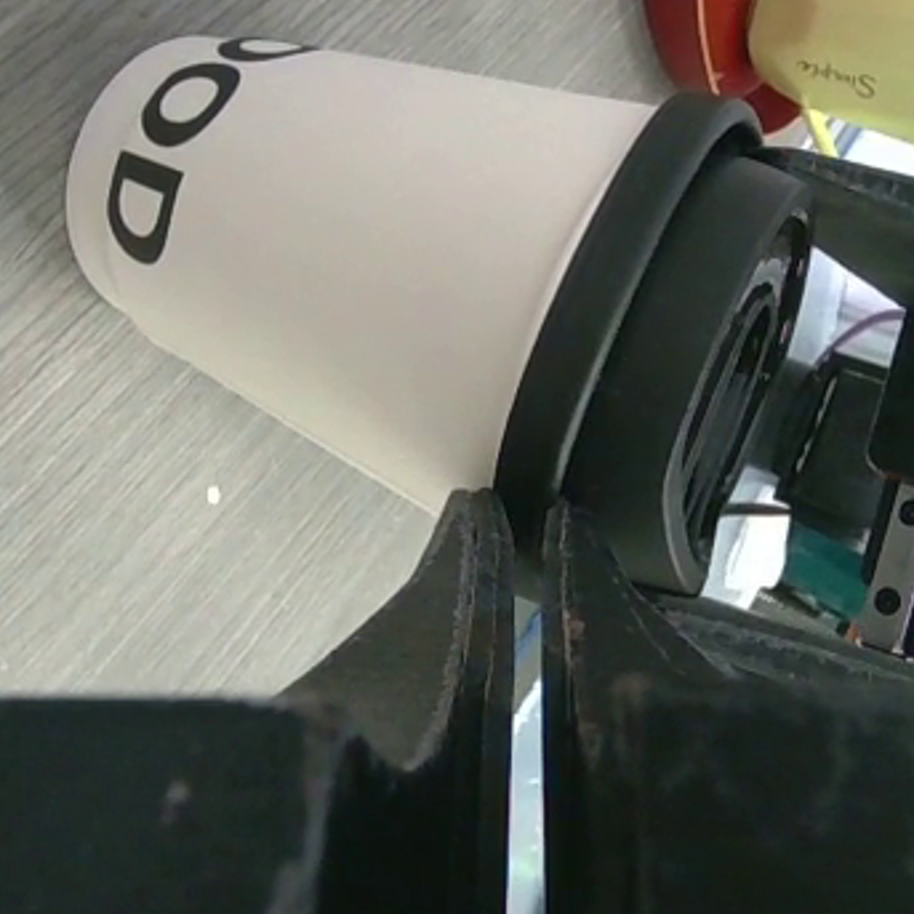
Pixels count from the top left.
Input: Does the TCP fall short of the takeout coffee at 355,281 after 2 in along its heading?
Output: No
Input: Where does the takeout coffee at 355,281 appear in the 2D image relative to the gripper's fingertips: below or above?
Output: In the 2D image, the takeout coffee at 355,281 is above the gripper's fingertips.
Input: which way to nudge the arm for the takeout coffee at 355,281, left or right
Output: My answer: left.
